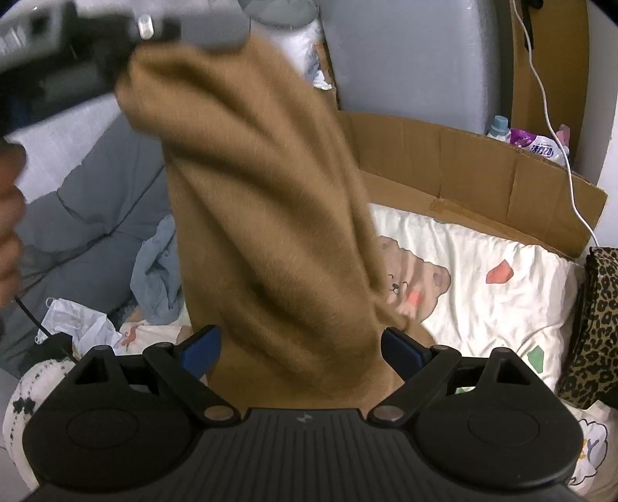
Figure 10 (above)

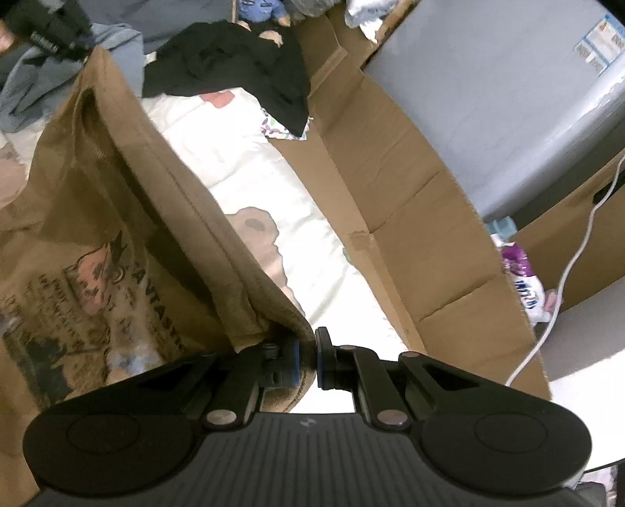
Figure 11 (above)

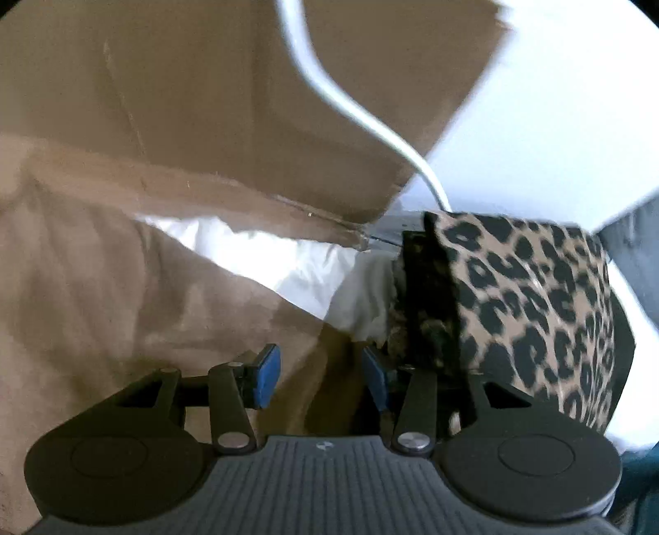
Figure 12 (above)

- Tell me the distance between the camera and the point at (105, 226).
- ~7.5 in
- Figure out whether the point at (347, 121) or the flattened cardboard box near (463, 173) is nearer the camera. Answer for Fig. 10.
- the flattened cardboard box near (463, 173)
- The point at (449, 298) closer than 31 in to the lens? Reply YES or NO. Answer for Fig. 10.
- YES
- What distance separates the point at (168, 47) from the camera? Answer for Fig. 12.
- ~4.5 in
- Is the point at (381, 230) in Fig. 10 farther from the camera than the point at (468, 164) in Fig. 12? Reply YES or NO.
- YES
